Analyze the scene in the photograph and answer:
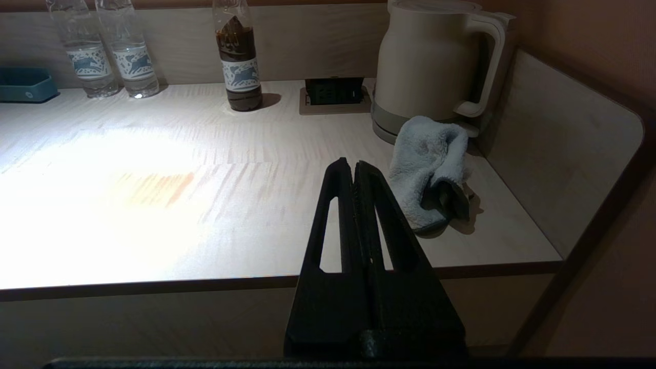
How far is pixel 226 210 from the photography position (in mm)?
429

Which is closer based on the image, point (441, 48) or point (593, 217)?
point (593, 217)

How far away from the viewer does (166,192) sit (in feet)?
1.513

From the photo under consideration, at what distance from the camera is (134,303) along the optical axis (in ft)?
1.152

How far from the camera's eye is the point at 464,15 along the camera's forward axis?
16.42 inches

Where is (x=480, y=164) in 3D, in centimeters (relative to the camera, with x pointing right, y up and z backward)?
(22.6, 3.2, -49.1)

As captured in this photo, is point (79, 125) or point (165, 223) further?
point (79, 125)

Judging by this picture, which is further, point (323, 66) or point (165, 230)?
point (323, 66)

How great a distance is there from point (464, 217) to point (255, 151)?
33.2cm

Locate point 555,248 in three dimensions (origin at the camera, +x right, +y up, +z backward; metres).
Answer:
(0.250, -0.069, -0.362)

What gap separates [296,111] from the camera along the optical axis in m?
0.655

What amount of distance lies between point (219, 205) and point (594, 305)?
44.0 cm

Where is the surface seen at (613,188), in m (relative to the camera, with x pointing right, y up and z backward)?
(0.249, -0.003, -0.285)

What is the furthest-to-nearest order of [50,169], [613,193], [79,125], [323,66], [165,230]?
[323,66] → [79,125] → [50,169] → [165,230] → [613,193]

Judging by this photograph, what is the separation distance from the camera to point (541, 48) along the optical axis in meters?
0.383

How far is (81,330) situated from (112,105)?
501 millimetres

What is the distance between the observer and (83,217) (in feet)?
1.383

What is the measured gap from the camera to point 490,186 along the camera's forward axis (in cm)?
45.2

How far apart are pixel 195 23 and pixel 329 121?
377mm

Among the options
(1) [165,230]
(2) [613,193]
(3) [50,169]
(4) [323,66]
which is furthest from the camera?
(4) [323,66]

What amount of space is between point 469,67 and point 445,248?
0.260 metres

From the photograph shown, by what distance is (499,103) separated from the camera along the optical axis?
0.448m

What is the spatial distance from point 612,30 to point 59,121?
86.0 centimetres
